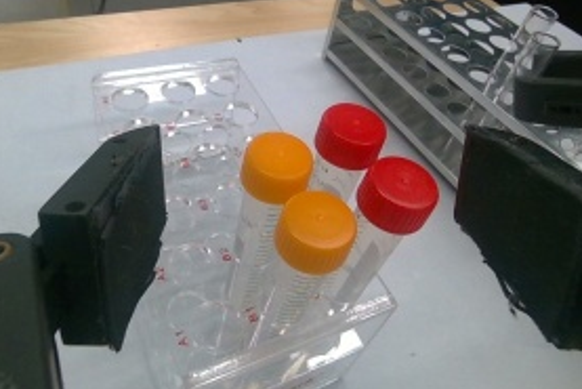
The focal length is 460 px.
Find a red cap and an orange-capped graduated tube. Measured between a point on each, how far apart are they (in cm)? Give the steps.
Red cap: pixel (400, 186), depth ≈ 12.5 cm
Orange-capped graduated tube: pixel (278, 158), depth ≈ 13.4 cm
Gap across the image ≈ 3.4 cm
Depth gap = 13.4 − 12.5 = 0.9 cm
Total distance = √(gap across the image² + depth gap²) = √(3.4² + 0.9²) = 3.5 cm
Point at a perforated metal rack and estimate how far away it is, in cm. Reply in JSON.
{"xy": [417, 38], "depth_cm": 30.3}
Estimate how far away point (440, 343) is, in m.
0.229
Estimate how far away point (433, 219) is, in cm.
28.8
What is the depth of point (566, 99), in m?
0.212
